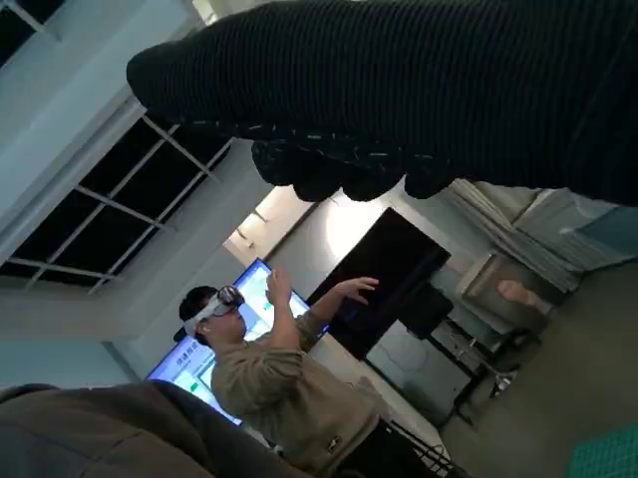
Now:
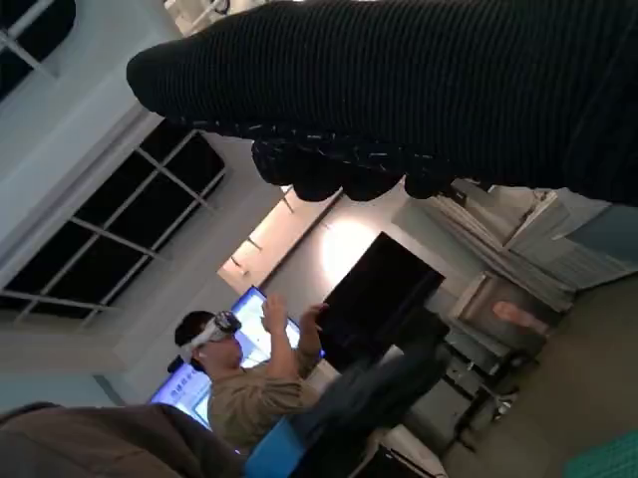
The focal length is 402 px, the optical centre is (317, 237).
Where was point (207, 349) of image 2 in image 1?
[211, 323]
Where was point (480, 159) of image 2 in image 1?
on the gripper
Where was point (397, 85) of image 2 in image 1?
on the gripper
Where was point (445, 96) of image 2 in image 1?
on the gripper
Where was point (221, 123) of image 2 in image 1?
on the gripper
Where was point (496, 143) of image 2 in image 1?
on the gripper
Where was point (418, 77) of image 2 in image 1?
on the gripper
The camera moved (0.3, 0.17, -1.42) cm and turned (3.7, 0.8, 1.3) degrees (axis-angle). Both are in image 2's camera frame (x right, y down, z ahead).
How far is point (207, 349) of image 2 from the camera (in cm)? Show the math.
Same point in image 1: (211, 323)
Lens distortion: small
With the camera's turn undone = (211, 323) rotated by (-3.7, -0.8, -1.3) degrees = (206, 353)
Disparity in y = 353 − 349 = 4 px, too small to triangulate
Estimated depth ≈ 125.0 cm
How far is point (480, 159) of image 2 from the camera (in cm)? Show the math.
Same point in image 1: it moves with the camera, so can't triangulate
Estimated depth ≈ 6.2 cm
